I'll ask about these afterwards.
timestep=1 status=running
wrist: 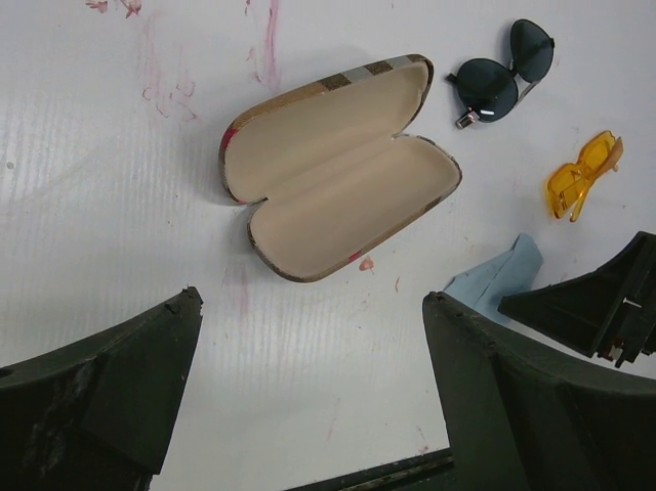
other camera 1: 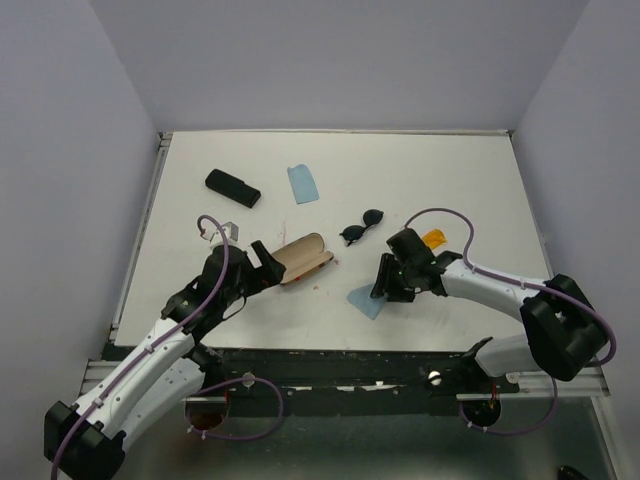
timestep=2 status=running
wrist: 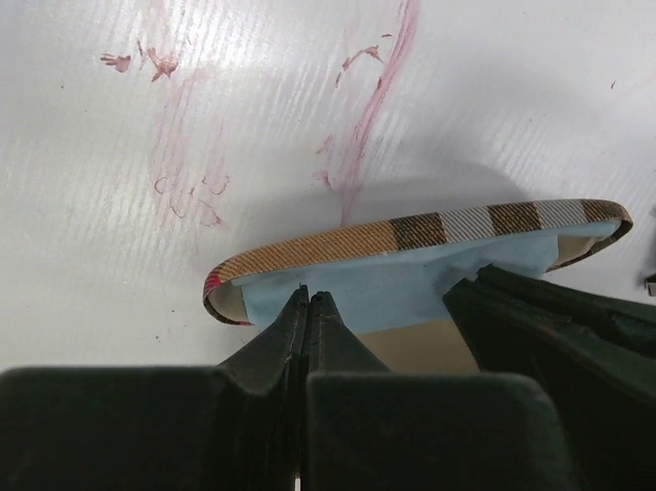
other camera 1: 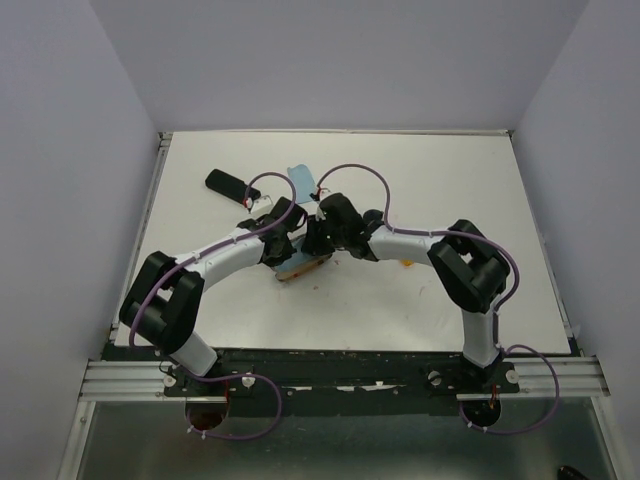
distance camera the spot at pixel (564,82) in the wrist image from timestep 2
16.7 centimeters
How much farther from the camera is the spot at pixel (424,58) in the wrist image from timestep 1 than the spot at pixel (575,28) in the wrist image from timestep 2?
9.0 centimeters
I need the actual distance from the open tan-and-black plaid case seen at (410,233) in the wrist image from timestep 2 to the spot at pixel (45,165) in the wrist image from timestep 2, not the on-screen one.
13.7 centimeters
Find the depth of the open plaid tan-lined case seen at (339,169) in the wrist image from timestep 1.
27.8 centimeters
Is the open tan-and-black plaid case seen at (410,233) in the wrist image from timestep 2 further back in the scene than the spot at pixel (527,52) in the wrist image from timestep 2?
Nope
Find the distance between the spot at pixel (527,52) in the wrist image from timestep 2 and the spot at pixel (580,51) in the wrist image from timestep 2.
2.4 centimeters
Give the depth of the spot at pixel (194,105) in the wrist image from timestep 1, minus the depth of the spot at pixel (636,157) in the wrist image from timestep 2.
4.3 centimeters
